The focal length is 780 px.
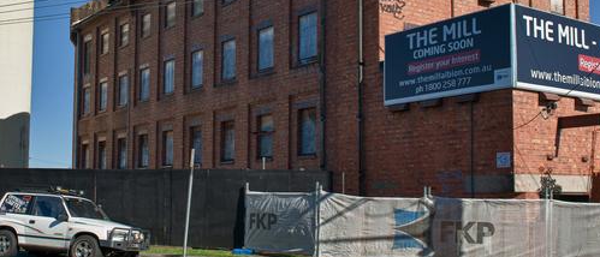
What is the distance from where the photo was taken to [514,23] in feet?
60.1

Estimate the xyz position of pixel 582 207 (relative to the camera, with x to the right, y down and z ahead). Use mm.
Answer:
(5674, 1582, 15658)

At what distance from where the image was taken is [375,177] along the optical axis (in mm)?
22003

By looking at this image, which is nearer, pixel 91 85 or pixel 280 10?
pixel 280 10

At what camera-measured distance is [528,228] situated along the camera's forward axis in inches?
629

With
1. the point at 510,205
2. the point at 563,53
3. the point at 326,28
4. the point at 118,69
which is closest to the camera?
the point at 510,205

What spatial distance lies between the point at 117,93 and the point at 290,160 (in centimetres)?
1476

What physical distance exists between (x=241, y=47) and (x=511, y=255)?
1473 centimetres

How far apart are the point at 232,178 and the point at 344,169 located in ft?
11.2

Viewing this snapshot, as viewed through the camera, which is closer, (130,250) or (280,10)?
(130,250)

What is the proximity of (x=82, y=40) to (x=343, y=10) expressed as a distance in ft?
73.6

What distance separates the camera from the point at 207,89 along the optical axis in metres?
30.0

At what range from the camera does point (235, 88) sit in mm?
28400

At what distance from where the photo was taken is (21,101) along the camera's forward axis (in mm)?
44435

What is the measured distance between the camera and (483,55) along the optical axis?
1890 cm

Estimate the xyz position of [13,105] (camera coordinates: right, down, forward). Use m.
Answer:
(-15.97, -1.31, 44.07)

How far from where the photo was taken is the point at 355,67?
22859mm

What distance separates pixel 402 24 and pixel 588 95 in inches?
229

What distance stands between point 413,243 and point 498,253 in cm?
195

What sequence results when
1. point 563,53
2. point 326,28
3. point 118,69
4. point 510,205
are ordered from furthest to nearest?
point 118,69, point 326,28, point 563,53, point 510,205

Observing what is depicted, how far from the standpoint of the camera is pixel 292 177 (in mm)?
21981

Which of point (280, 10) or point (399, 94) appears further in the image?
point (280, 10)

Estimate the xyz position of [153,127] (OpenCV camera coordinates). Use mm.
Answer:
(-6264, -26, 33616)
